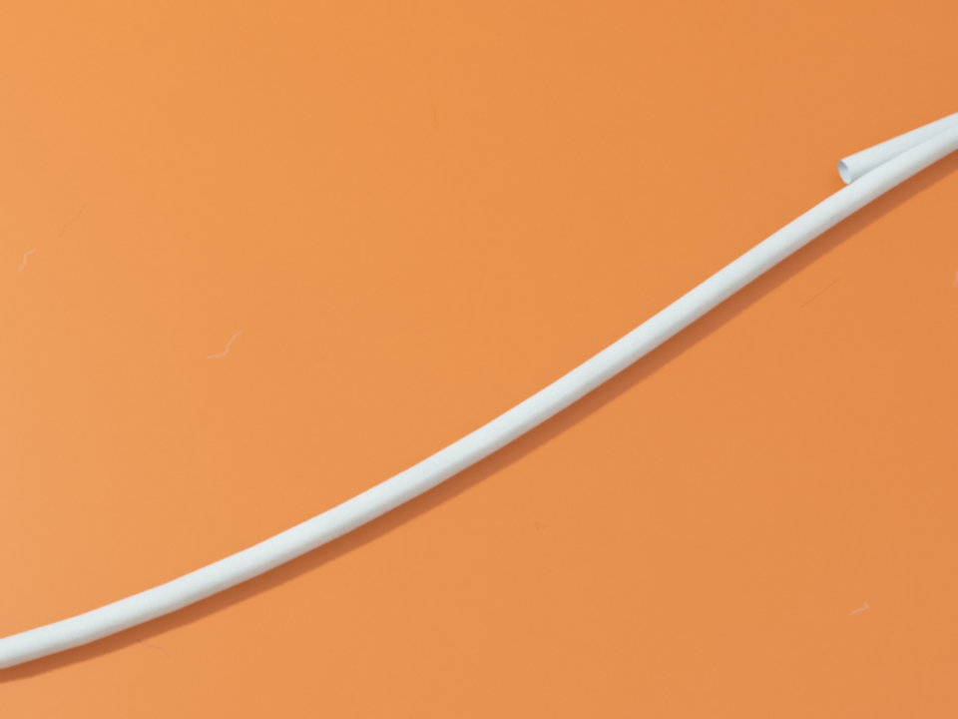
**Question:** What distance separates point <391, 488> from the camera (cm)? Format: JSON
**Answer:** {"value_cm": 45.4}

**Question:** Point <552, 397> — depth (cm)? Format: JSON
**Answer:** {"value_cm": 46.4}

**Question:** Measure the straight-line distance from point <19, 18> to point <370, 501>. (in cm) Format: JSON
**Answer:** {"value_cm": 16.3}

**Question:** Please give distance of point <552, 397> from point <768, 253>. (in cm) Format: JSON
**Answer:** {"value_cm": 6.5}

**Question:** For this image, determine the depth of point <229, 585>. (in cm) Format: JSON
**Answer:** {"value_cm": 44.7}

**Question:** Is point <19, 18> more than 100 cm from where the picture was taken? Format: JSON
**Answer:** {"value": false}

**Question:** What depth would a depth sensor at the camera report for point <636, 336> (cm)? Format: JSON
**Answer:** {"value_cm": 47.0}

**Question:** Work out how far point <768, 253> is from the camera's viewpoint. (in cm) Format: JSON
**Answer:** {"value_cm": 48.0}

